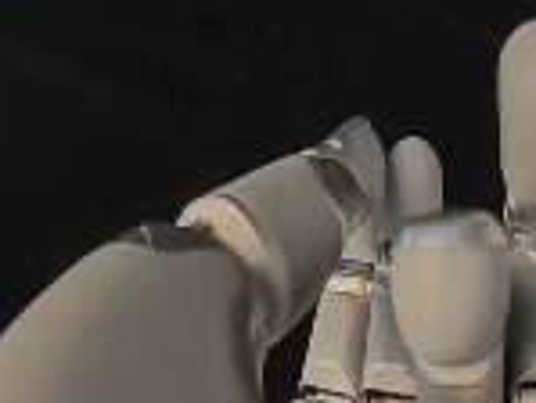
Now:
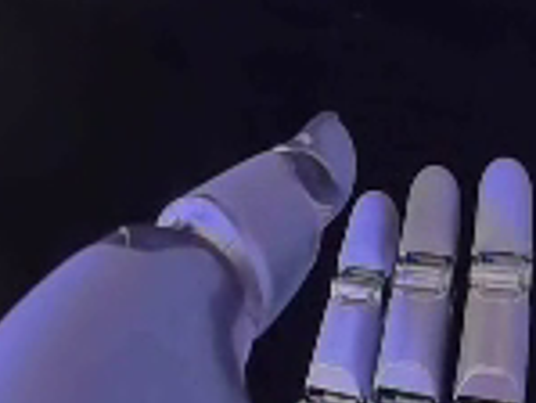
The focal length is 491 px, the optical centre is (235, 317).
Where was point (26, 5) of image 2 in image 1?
out of view
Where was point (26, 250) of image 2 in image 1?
out of view
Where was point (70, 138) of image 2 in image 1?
[12, 221]
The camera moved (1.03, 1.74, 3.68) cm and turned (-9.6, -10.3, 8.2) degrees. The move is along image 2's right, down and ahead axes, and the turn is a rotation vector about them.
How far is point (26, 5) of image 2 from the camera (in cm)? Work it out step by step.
In image 1: out of view, so can't triangulate
Depth by eye ≈ 76.1 cm
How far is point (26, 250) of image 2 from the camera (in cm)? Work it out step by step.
In image 1: out of view, so can't triangulate
Depth by eye ≈ 69.0 cm
